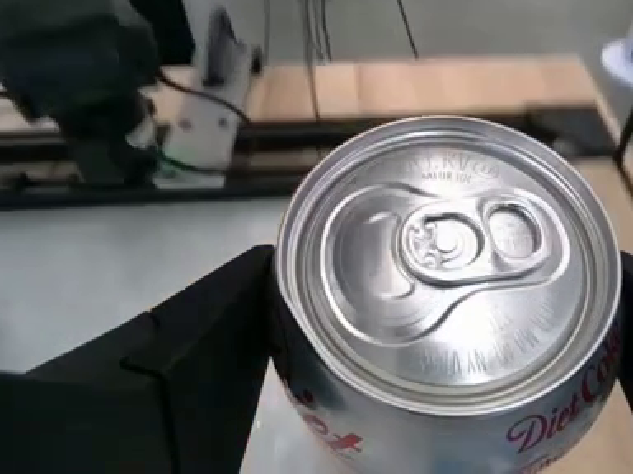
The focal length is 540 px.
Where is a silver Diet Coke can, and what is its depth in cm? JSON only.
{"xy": [444, 277], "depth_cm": 8.7}
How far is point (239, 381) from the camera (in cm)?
8.5
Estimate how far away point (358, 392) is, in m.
0.079
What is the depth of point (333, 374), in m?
0.080
